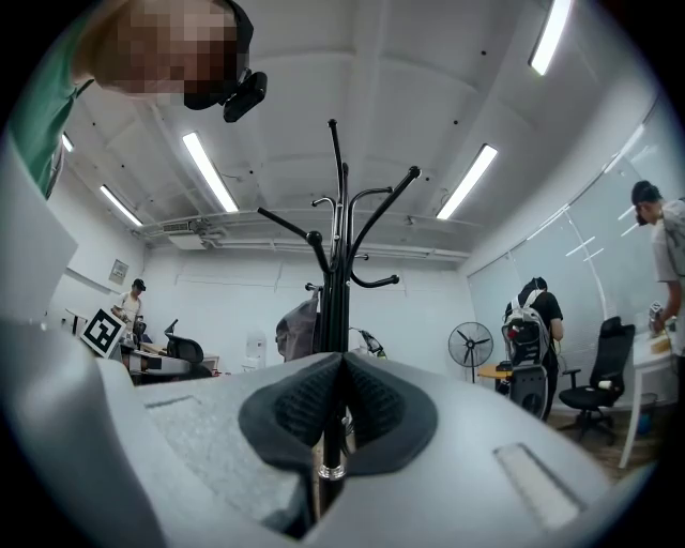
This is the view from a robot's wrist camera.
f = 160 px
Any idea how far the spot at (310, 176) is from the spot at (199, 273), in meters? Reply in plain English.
The actual distance between the spot at (310, 176) and the spot at (199, 273) is close to 3.355m.
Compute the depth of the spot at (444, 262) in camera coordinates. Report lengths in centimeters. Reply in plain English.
From the viewpoint of this photo, the spot at (444, 262) is 349.0cm away.
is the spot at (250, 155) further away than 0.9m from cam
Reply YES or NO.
YES
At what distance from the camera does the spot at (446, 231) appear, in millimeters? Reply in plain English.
The spot at (446, 231) appears at a camera distance of 3282mm.
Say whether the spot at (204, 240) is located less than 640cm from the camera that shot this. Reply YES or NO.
YES
